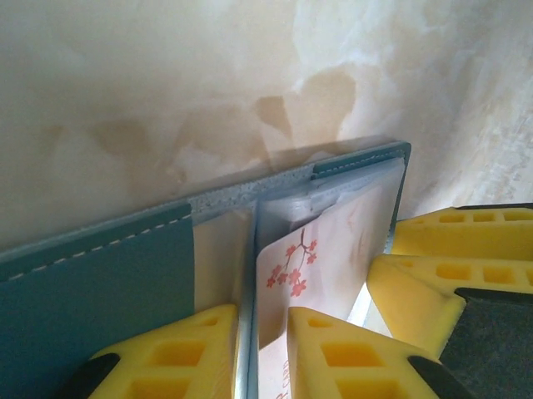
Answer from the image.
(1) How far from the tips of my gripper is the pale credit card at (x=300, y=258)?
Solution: I estimate 21 mm.
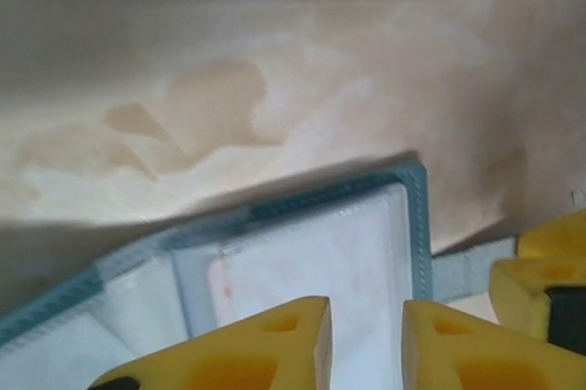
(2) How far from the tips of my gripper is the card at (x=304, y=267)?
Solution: I estimate 62 mm.
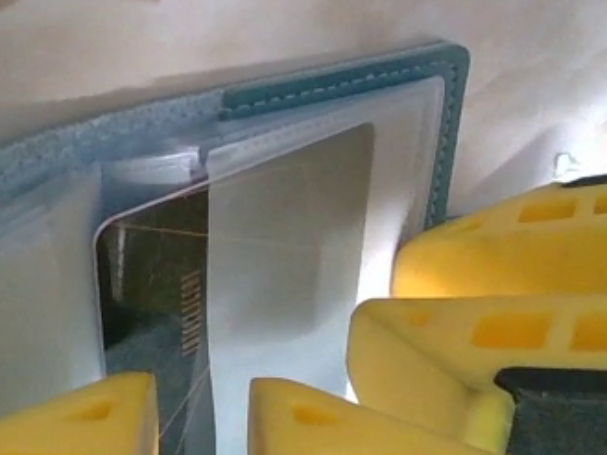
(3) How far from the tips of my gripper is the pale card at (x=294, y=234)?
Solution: I estimate 41 mm.
